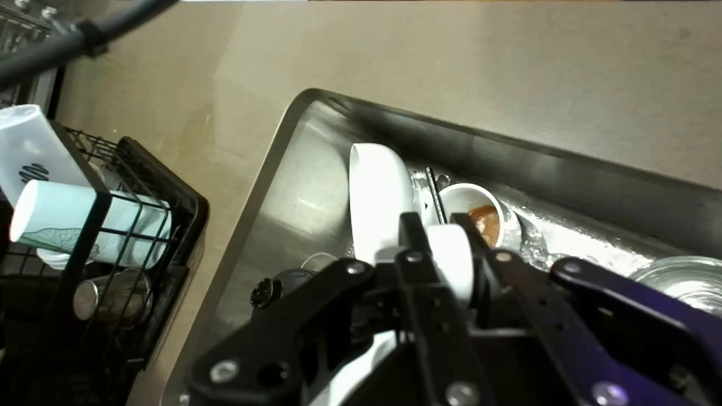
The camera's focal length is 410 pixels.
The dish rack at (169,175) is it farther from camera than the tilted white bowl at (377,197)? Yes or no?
yes

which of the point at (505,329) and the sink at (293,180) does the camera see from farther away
the sink at (293,180)

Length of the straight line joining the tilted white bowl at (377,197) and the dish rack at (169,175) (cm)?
about 32.1 cm

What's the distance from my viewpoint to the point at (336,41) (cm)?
about 41.6 cm

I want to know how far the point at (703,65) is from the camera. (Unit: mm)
about 211 mm

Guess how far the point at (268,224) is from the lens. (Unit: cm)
about 46.9 cm

